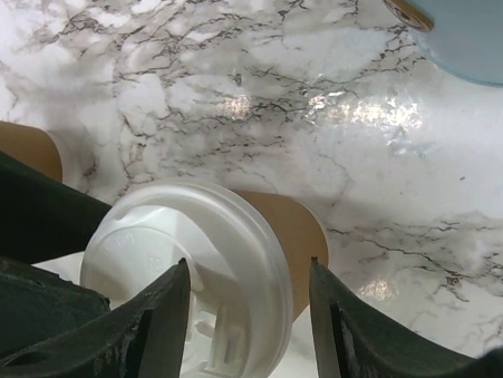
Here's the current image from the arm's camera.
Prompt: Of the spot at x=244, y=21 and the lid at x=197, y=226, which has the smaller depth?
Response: The lid at x=197, y=226.

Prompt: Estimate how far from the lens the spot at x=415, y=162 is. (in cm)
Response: Roughly 21.1 centimeters.

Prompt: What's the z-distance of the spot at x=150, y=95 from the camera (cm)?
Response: Roughly 29.3 centimeters.

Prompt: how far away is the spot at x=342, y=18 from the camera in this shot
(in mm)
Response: Roughly 227 millimeters.

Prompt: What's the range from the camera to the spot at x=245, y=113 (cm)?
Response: Roughly 25.7 centimeters.

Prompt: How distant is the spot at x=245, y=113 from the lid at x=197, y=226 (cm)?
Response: Roughly 12.2 centimeters.

